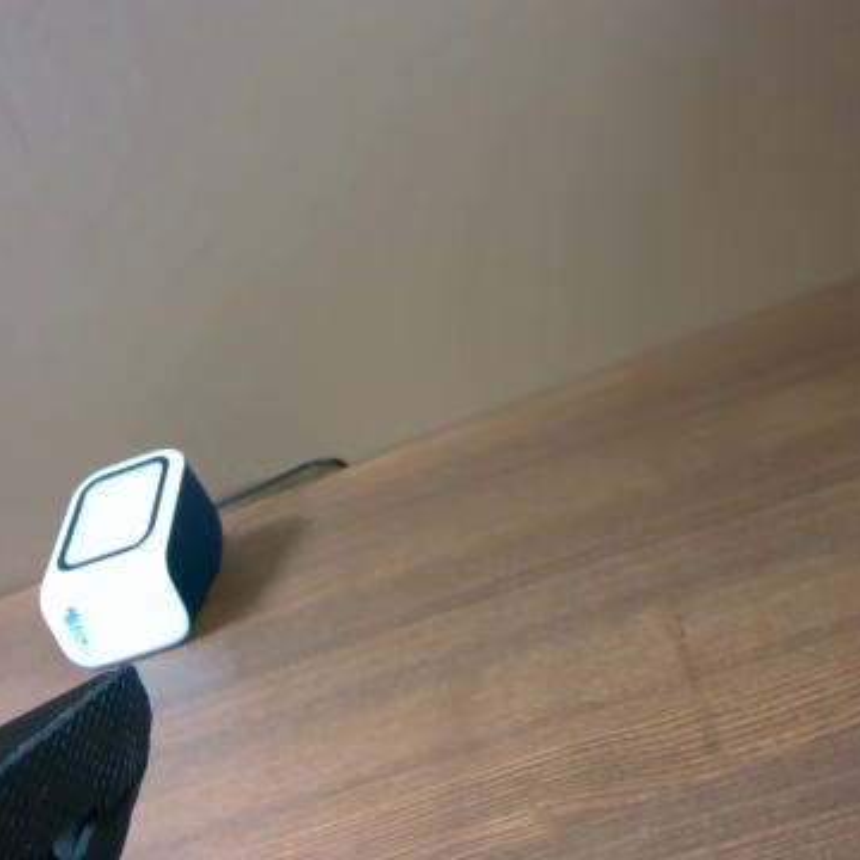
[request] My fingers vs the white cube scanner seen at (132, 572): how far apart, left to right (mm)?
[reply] Left 238 mm.
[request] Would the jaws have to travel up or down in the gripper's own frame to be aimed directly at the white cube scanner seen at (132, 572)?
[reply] Down.
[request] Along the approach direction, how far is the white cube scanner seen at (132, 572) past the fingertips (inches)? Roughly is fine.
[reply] Roughly 12 in.
